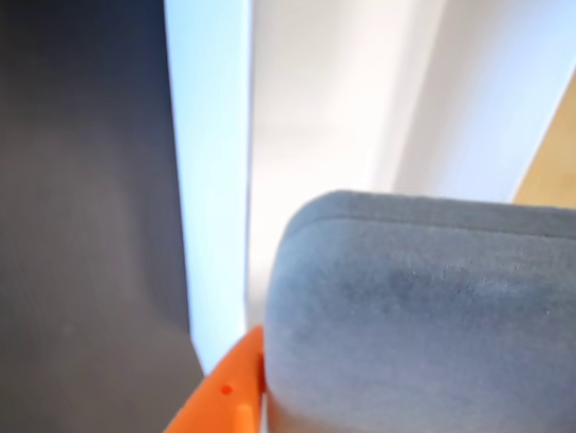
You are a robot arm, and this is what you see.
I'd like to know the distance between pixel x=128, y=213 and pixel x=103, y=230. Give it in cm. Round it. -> Straight line: 3 centimetres.
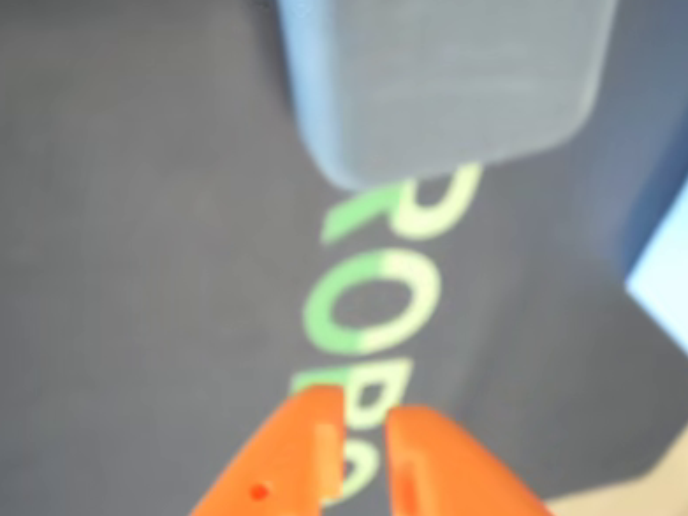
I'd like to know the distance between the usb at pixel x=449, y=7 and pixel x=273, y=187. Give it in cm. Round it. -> Straight line: 7 centimetres.
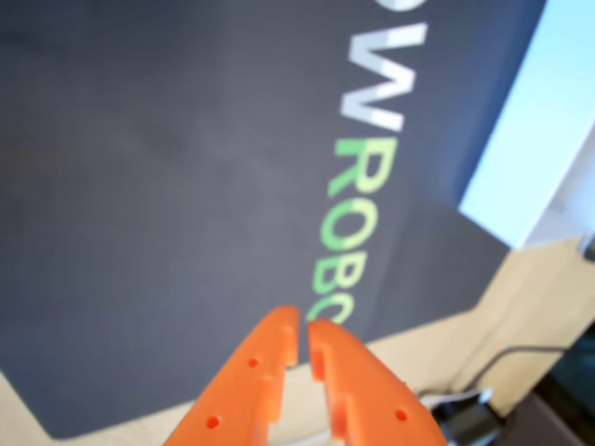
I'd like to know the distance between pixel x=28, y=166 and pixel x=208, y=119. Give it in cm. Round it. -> Straight line: 9 centimetres.
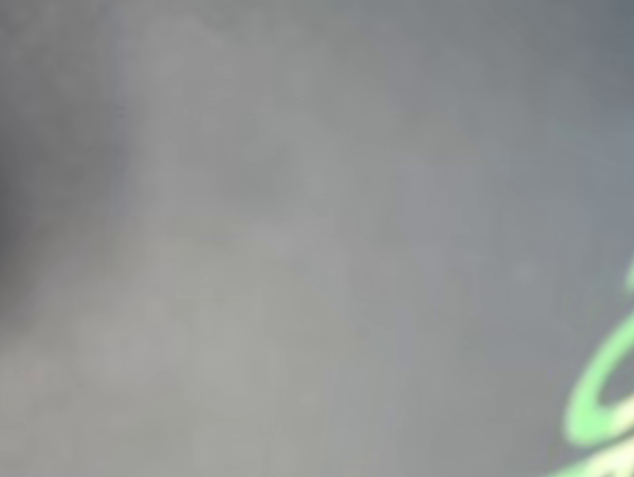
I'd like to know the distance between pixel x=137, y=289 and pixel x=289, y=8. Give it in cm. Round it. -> Straight line: 7 centimetres.
